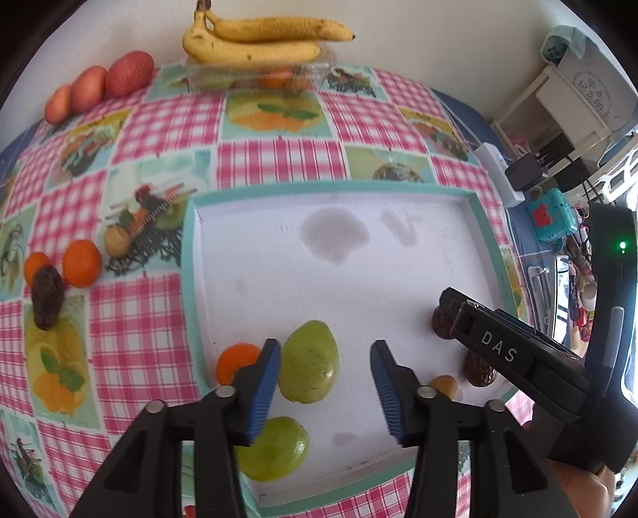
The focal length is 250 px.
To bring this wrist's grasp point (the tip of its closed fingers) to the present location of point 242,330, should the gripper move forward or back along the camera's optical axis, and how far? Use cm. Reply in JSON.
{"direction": "forward", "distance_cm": 3.1}

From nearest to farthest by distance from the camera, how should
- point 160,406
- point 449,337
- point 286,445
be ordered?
point 160,406
point 286,445
point 449,337

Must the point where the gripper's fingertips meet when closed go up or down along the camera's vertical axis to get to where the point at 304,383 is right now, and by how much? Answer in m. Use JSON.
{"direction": "down", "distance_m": 0.023}

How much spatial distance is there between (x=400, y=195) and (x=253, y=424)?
22.0 centimetres

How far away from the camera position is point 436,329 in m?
0.189

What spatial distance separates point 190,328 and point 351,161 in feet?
0.676

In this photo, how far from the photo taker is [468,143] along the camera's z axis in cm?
32.6

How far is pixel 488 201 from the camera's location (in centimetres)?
27.8

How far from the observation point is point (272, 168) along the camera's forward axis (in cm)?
20.2

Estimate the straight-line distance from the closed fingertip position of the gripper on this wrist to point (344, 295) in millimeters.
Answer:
64

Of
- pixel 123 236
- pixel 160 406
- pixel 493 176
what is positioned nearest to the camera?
pixel 160 406

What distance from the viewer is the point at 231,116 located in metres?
0.205

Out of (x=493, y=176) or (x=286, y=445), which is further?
(x=493, y=176)

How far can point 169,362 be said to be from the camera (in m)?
0.143

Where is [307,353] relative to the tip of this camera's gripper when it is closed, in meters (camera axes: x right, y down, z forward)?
(-0.008, 0.006, 0.003)

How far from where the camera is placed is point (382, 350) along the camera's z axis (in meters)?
0.099

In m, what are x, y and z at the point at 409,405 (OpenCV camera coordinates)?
(0.028, 0.040, 0.069)

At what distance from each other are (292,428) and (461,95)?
2.207 feet

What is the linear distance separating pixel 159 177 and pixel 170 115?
9.7 centimetres

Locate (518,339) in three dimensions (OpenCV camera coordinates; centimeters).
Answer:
(8.5, 2.6, 7.9)

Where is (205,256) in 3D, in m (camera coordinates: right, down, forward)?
(-0.088, -0.018, 0.168)

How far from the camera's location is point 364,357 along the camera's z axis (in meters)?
0.179

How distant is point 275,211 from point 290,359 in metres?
0.118

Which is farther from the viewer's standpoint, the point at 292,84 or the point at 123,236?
the point at 292,84

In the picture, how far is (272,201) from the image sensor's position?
182 mm

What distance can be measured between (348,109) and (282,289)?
24.2 centimetres

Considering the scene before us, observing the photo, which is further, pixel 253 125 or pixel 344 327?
pixel 253 125
